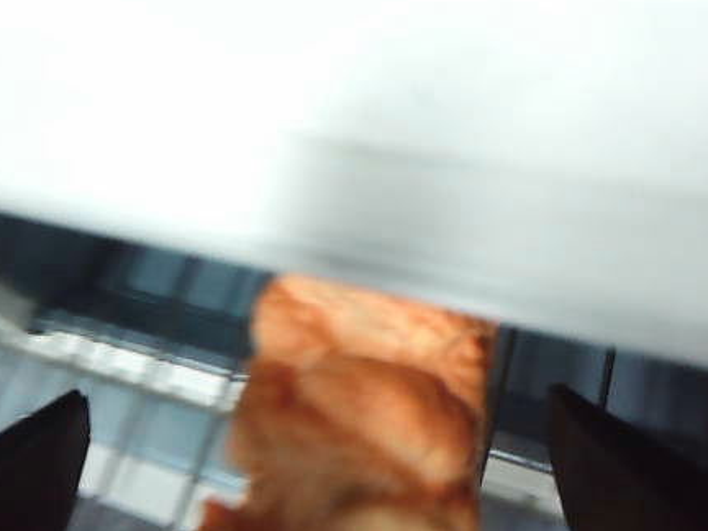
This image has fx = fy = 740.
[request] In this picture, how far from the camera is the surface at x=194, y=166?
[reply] 80 mm
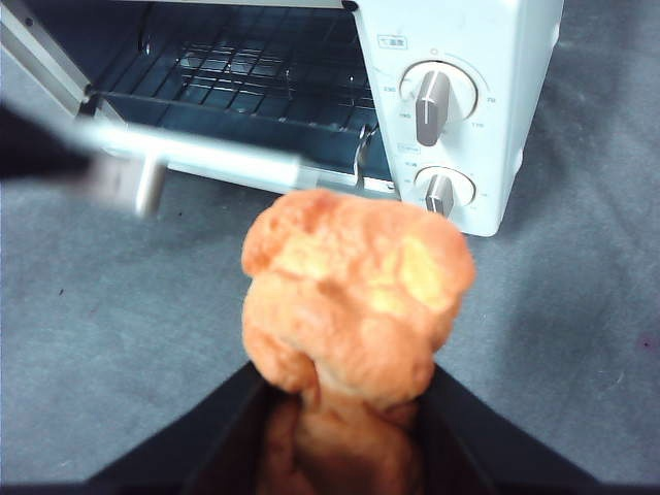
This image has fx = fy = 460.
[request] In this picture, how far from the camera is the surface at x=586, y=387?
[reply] 283 mm
